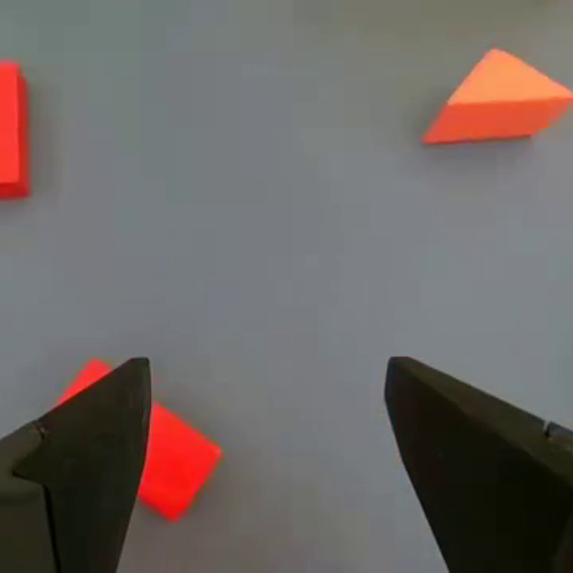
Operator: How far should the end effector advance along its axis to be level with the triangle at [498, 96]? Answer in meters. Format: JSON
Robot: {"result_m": 0.137}
